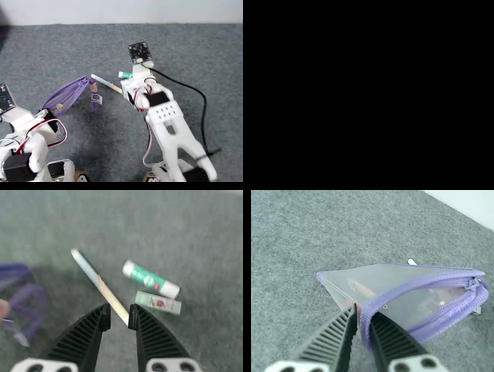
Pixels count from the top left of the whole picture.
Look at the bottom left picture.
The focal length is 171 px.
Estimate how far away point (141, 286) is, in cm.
24.9
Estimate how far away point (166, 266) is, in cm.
26.2
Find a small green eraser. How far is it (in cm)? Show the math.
Location: (158, 302)
Edges: (136, 296), (180, 308)
Size in pixels = √((180 − 136)² + (308 − 296)²) = 46 px
Physical size ≈ 6.0 cm
Depth = focal length × physical size ÷ size in pixels = 171 × 6.0 ÷ 46 = 22.3 cm
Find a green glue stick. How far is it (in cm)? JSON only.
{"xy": [150, 279], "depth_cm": 23.5}
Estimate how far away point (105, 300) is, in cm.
24.2
